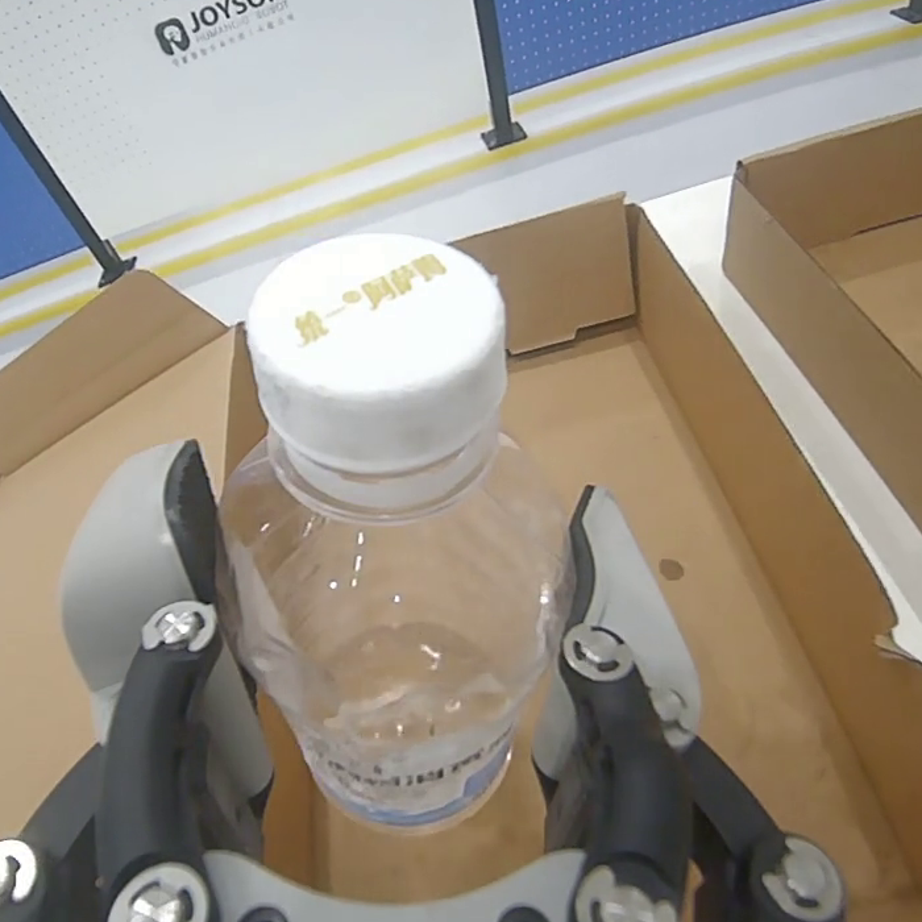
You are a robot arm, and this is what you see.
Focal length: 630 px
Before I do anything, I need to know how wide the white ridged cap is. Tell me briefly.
Something like 0.033 meters.
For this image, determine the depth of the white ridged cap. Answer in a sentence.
Its depth is about 0.083 meters.
